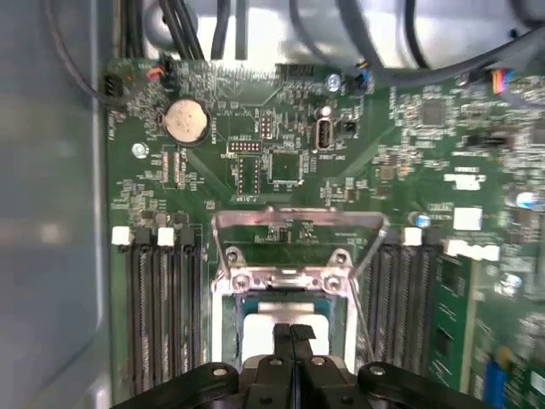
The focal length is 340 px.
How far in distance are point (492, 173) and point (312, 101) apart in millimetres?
102

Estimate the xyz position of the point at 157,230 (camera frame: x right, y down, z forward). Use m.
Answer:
(-0.055, 0.010, 0.161)

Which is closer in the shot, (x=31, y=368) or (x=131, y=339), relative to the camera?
(x=31, y=368)

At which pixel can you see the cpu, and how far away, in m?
(289, 313), 0.168 m

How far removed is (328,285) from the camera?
173mm

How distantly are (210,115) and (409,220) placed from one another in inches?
4.54

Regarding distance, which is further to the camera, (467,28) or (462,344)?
(467,28)

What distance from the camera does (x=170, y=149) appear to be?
16.9 centimetres

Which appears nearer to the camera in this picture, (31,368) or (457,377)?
(31,368)

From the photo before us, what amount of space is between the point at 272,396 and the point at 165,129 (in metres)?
0.128

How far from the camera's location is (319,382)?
9.7cm

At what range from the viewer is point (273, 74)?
167 millimetres

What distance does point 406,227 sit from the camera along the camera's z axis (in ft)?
0.580

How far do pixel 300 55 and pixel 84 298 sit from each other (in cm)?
16.2

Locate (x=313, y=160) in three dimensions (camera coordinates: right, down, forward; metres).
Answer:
(0.022, -0.025, 0.172)

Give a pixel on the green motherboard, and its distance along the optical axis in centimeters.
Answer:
(383,163), 17.3 centimeters

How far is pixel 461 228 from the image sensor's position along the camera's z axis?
17.8 cm

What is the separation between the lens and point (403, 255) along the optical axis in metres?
0.175

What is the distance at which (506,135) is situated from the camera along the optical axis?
0.173 m
